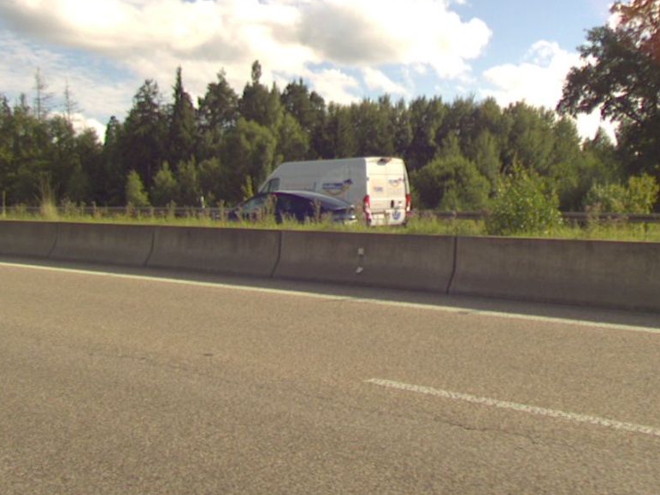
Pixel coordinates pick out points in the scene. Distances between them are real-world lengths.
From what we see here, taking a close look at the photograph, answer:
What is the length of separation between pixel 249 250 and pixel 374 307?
4.47 meters

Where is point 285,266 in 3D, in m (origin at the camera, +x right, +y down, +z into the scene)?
(-0.74, 0.28, 14.21)

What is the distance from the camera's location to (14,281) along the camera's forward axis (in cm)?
1457

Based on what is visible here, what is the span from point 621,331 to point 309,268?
6004 millimetres

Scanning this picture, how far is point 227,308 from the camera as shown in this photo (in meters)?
10.9

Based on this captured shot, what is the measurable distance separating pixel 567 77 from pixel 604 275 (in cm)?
6473

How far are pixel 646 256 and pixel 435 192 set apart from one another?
1141cm

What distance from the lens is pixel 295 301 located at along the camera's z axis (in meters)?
11.6

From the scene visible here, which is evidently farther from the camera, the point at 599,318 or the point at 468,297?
the point at 468,297

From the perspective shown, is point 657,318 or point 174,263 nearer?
point 657,318

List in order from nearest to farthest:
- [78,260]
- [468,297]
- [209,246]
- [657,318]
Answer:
[657,318] < [468,297] < [209,246] < [78,260]

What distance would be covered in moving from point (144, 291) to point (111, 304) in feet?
4.51

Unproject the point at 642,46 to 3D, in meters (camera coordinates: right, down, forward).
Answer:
(25.61, -15.99, 68.73)

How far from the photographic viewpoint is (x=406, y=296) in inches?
472

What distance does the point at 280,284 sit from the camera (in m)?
13.9

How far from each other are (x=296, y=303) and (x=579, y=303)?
11.7 feet

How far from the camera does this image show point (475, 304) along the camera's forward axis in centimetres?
1095

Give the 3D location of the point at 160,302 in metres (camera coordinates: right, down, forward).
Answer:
(-2.26, 0.70, 11.51)

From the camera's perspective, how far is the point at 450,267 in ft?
39.7

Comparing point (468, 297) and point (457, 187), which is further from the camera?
point (457, 187)

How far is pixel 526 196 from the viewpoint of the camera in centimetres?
1258

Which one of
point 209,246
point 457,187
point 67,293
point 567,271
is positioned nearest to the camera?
point 567,271

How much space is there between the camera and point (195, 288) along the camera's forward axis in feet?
43.5
